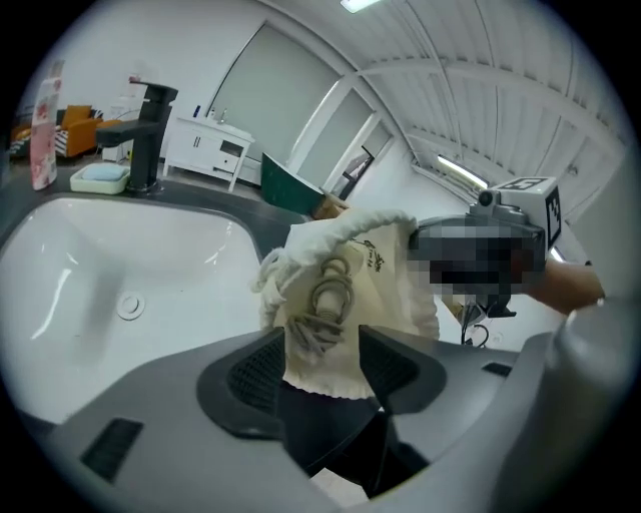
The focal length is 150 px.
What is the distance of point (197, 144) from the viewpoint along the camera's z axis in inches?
48.73

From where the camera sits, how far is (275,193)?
2.096 m

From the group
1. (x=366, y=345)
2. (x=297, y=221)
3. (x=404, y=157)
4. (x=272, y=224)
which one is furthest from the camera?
(x=404, y=157)

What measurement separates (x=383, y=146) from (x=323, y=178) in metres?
1.734

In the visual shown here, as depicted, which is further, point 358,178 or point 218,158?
point 358,178

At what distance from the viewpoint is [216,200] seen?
268 millimetres

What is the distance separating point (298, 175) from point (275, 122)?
3.436 ft

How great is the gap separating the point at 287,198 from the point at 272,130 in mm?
1199

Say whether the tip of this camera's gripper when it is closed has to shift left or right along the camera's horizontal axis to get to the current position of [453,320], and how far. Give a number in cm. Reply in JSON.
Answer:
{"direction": "right", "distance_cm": 159.7}

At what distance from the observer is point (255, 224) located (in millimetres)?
287

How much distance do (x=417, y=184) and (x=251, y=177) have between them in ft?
13.943

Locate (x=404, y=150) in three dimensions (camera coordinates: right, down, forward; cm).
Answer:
(212.3, -267.6, 310.4)

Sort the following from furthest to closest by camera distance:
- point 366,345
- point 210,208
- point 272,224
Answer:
point 272,224 > point 210,208 > point 366,345

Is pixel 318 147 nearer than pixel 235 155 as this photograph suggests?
No

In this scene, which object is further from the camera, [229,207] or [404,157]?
[404,157]

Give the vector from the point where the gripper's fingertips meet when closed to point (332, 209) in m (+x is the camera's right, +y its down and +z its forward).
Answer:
(0.197, -0.886, 2.559)

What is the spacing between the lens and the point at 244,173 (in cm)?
215.5

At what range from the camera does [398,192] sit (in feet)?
13.466

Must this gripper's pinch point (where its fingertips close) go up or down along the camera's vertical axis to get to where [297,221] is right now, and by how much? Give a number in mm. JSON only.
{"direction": "up", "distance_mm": 148}

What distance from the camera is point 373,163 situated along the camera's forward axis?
3.224m

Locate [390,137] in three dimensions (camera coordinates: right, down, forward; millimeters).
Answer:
(1650, -2810, 2867)

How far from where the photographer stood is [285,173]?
1.858m

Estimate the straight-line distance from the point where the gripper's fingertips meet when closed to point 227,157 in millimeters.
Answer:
2263

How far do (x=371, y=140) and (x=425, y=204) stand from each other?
7.281 feet

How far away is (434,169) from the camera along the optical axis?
10.790 feet

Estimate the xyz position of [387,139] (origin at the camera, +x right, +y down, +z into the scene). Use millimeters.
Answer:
(1575, -2756, 2896)

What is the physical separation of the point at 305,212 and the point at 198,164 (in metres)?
1.827
